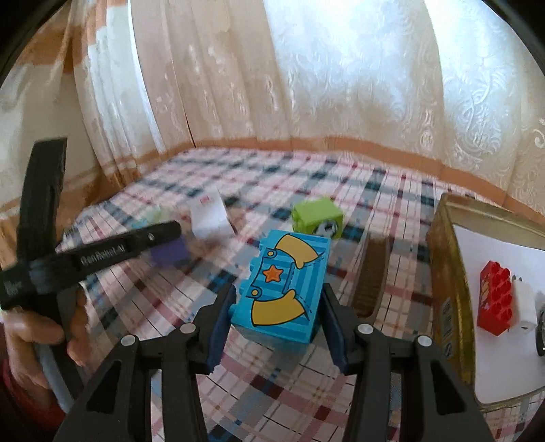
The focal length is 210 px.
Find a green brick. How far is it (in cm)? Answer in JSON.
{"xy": [318, 218], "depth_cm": 18.5}
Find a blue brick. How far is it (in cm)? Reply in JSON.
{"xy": [283, 282], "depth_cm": 10.3}
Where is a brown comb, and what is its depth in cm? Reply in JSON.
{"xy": [371, 272], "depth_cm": 15.1}
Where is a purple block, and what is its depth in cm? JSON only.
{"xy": [170, 253], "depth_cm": 18.6}
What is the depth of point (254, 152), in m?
0.426
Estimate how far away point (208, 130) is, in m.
0.471
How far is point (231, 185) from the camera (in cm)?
32.2
